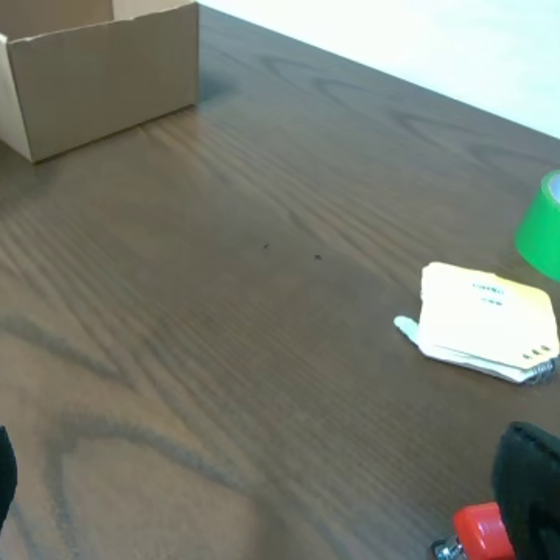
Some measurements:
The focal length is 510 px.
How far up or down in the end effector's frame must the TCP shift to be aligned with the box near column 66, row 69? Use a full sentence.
The up/down offset of the box near column 66, row 69 from the tool axis, in the end effector's frame, is 57 mm up.
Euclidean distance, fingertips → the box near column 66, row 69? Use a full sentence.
The distance from the fingertips to the box near column 66, row 69 is 389 mm.
